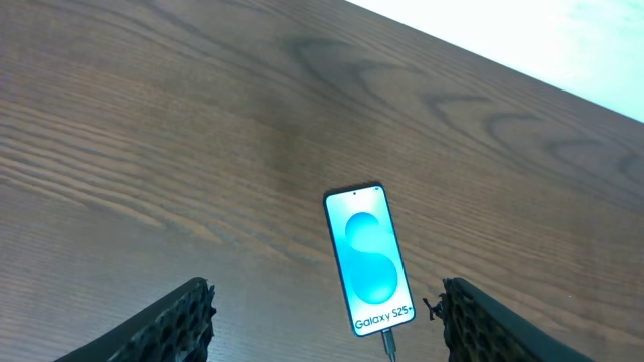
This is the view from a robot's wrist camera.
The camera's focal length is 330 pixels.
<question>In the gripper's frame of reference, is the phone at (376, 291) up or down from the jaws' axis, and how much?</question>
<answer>Move 7.6 inches down.</answer>
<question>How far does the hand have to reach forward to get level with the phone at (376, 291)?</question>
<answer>Roughly 7.8 inches ahead of the tips.</answer>
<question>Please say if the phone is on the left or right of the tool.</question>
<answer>Right!</answer>
